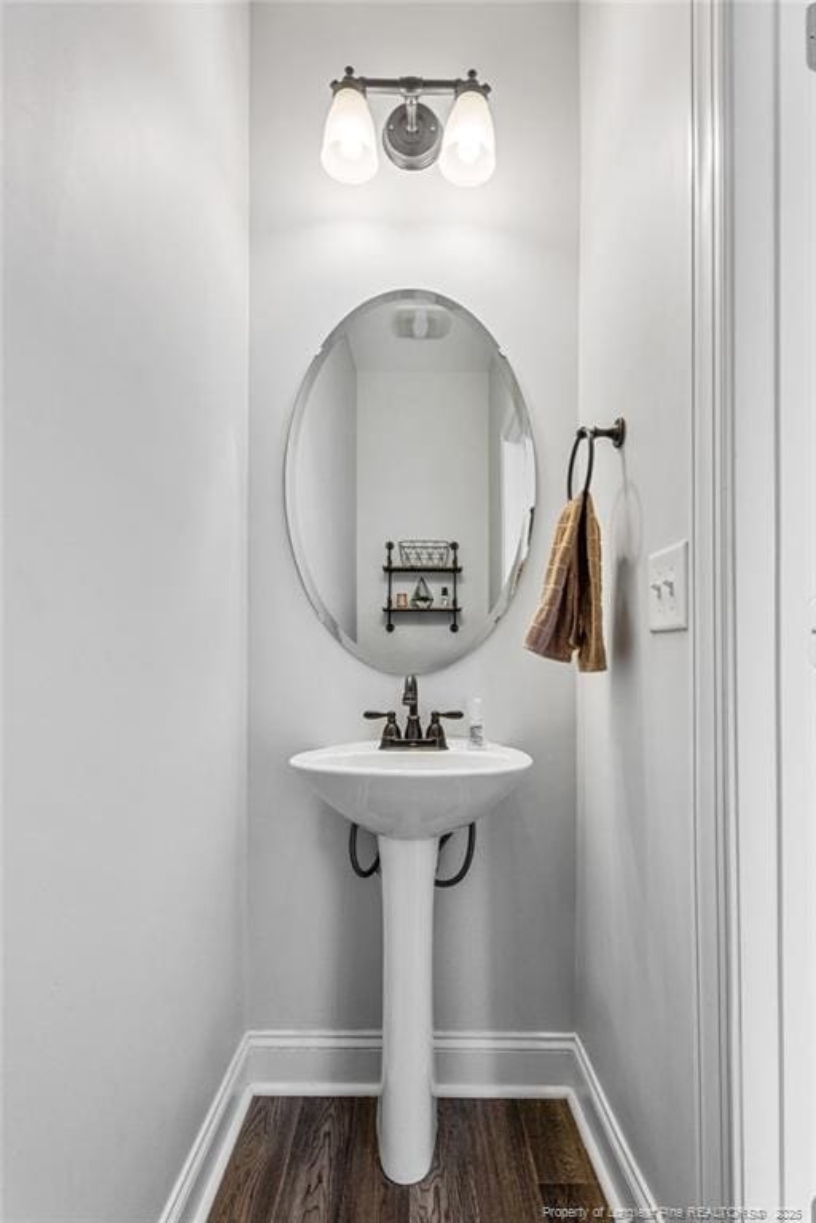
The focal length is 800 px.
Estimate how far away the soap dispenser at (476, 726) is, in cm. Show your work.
Endpoints: (474, 697), (477, 748)
Real span ≈ 11.4 cm
Span in pixels = sqrt((477 - 474)^2 + (748 - 697)^2) = 51 px
Depth = focal length * real span / span in pixels = 800 * 11.4 / 51 = 178.8 cm
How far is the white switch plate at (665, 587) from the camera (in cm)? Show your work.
Endpoints: (668, 546), (667, 633)
Real span ≈ 12.7 cm
Span in pixels = sqrt((668 - 667)^2 + (633 - 546)^2) = 87 px
Depth = focal length * real span / span in pixels = 800 * 12.7 / 87 = 116.8 cm
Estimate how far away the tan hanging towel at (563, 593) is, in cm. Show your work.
Endpoints: (581, 491), (589, 673)
Real span ≈ 34.5 cm
Span in pixels = sqrt((589 - 581)^2 + (673 - 491)^2) = 182 px
Depth = focal length * real span / span in pixels = 800 * 34.5 / 182 = 151.6 cm
